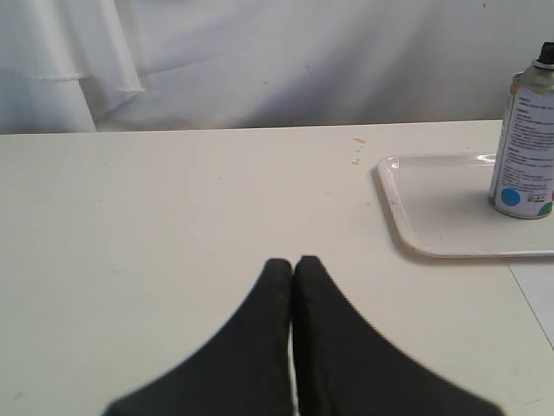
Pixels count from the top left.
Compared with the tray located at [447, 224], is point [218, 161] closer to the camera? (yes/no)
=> No.
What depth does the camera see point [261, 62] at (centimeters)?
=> About 77.8 centimeters.
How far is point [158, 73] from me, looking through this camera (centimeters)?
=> About 79.7 centimeters.
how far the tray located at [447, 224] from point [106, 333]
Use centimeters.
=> About 32.1 centimeters.
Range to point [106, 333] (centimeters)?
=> About 37.8 centimeters.
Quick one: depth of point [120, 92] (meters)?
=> About 0.793 meters.
